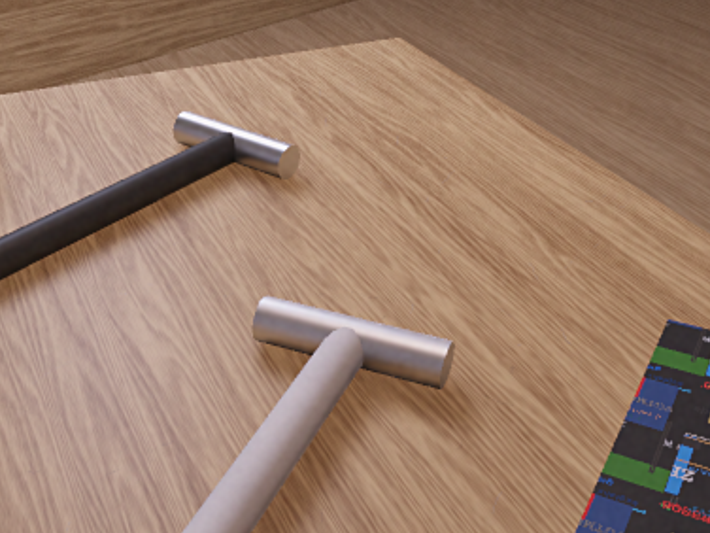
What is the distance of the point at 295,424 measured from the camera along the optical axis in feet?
1.556

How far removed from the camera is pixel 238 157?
0.769 m

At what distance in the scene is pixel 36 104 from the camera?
2.891 ft

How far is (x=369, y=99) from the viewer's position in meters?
0.910

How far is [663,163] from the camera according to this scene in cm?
278.9

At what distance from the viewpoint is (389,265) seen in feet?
2.155

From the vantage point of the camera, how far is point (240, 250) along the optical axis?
0.666 m

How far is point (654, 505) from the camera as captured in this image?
1.459 ft

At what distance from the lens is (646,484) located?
456 mm
